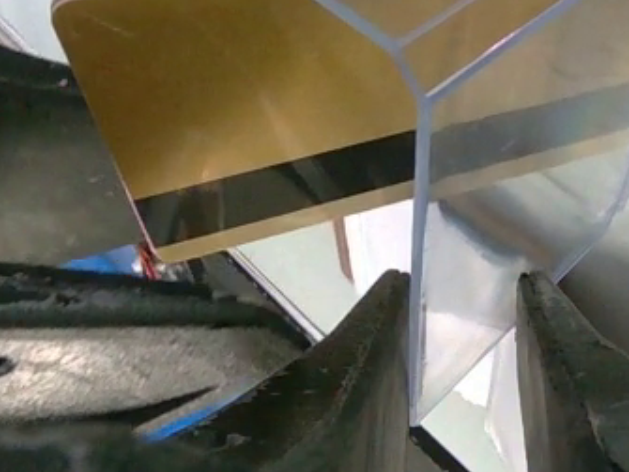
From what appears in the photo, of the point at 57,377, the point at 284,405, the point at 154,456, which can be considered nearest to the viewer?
the point at 154,456

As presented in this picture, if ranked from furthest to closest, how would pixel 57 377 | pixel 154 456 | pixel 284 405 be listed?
pixel 57 377, pixel 284 405, pixel 154 456

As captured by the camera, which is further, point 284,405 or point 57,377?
point 57,377

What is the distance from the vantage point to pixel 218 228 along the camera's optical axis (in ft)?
0.418

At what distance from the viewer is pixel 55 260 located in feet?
0.501

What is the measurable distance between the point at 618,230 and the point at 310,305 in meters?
0.234

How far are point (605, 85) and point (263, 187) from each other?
5.7 centimetres

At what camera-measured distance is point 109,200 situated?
0.456 ft

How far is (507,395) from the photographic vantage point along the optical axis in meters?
0.248

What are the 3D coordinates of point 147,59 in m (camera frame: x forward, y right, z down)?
(0.112, -0.022, -0.024)

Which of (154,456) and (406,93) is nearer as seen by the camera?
(154,456)

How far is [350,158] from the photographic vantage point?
0.123 metres

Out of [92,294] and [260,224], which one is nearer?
[92,294]

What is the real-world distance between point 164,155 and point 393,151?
1.30 inches

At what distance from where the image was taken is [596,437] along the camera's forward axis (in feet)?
0.228

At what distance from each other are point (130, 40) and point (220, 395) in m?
0.050

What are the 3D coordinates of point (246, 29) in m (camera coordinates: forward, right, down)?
(0.112, -0.009, -0.028)

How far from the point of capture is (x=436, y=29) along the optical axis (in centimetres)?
10.3

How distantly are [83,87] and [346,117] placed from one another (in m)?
0.035

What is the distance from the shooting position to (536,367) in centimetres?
9.9

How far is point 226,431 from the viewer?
0.079 metres

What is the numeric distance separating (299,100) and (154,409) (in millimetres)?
48

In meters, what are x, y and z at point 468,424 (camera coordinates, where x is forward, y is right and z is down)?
(0.320, 0.061, 0.075)
